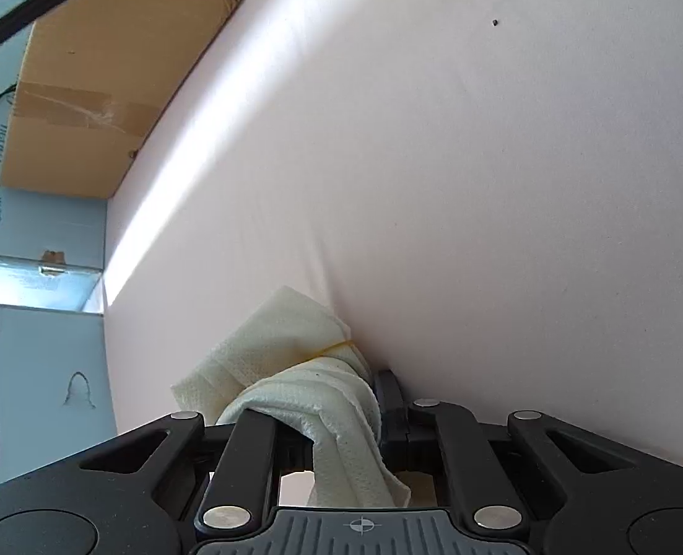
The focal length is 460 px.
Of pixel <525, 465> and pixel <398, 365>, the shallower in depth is pixel <525, 465>.
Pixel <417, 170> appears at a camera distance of 13.7 cm.
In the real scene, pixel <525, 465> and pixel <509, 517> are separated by 2.6 cm, point to point.
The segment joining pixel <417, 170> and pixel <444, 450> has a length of 8.5 cm.
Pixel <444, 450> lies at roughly 8.4 cm from the camera.
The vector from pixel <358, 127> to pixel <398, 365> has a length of 8.4 cm.
